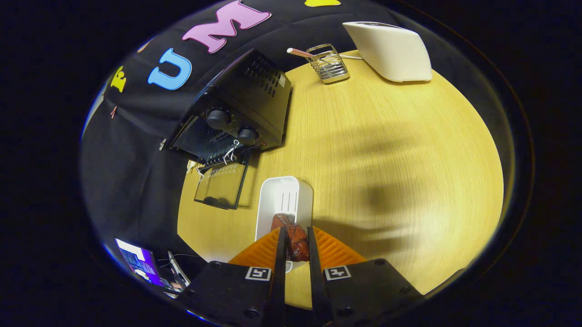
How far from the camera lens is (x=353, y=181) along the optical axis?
0.195 metres

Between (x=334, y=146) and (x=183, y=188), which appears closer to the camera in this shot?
(x=334, y=146)

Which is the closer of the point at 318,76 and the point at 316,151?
the point at 316,151

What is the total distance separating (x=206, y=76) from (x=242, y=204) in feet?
2.400

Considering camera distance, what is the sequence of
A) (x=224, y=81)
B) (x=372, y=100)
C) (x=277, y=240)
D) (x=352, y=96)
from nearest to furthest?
1. (x=277, y=240)
2. (x=224, y=81)
3. (x=372, y=100)
4. (x=352, y=96)

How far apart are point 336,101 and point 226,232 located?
1.422 ft

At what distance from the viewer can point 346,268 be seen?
6.2 centimetres

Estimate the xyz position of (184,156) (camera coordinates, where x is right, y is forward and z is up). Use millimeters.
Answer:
(-350, 374, 48)

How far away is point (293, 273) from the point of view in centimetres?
18.8

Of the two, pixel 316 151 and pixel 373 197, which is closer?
pixel 373 197

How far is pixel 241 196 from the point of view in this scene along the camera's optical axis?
32.4 cm

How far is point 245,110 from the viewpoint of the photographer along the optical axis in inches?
8.00

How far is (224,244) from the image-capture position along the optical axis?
0.312 meters

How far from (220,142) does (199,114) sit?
0.249 m

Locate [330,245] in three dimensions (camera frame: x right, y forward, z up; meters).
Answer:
(0.027, 0.101, -0.068)

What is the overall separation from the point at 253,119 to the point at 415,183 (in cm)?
25.8

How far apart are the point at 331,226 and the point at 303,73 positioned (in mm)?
470

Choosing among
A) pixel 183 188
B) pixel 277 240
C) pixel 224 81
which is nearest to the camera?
pixel 277 240

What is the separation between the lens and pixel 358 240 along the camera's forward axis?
0.528ft

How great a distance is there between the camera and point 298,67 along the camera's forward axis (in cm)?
40.9

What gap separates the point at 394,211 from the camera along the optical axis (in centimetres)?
14.9

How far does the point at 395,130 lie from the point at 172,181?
1195 mm

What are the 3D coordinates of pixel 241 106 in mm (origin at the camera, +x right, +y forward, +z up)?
(-82, 197, 109)
